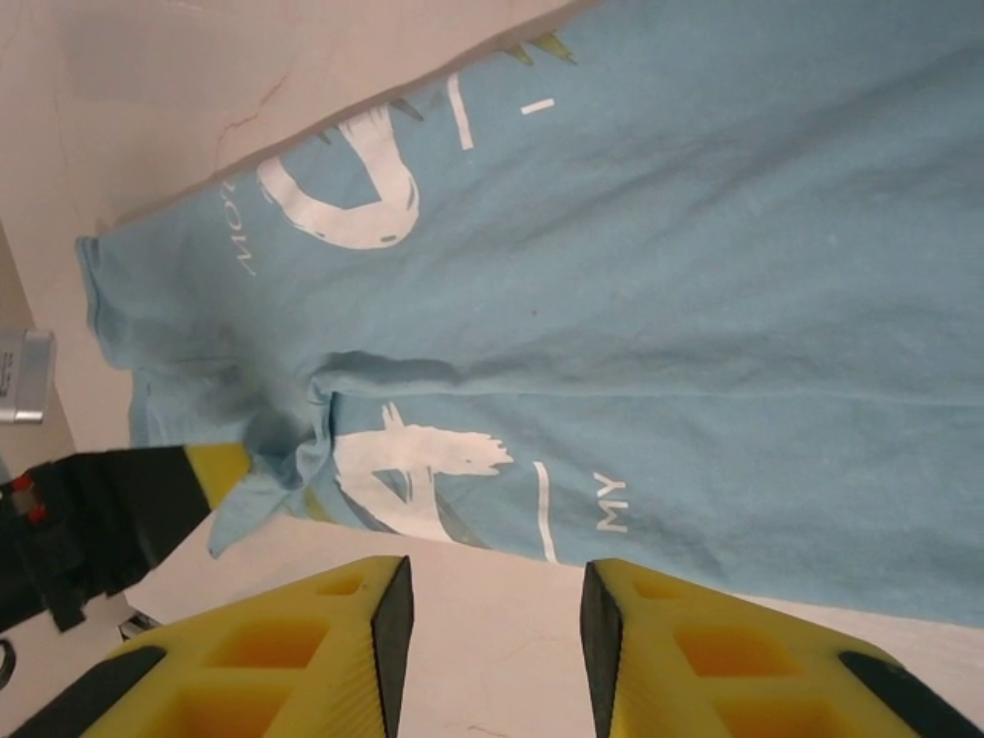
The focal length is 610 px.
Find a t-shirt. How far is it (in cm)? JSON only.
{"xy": [692, 308], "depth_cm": 19.7}
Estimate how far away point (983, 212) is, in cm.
14.8
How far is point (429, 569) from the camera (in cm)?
31.9
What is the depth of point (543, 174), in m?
0.216
